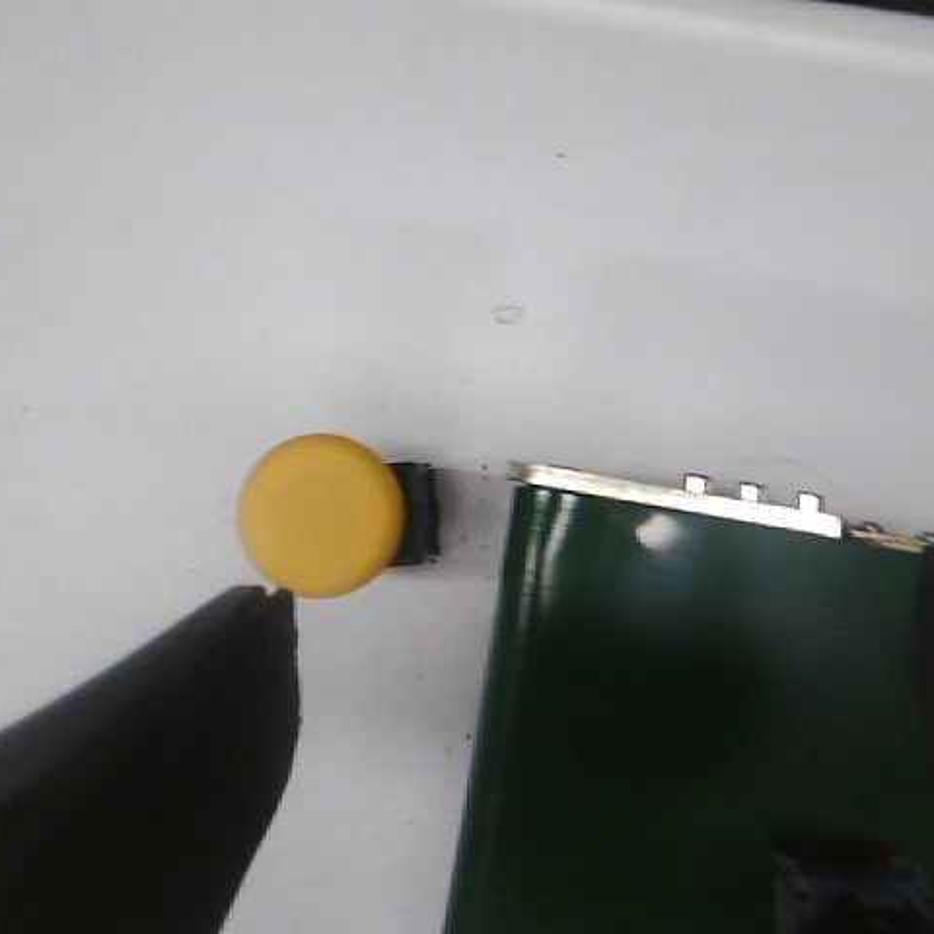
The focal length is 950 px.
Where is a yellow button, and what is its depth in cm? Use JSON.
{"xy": [320, 501], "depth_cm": 22.3}
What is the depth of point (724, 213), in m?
0.31
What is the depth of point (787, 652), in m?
0.23
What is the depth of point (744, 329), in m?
0.30
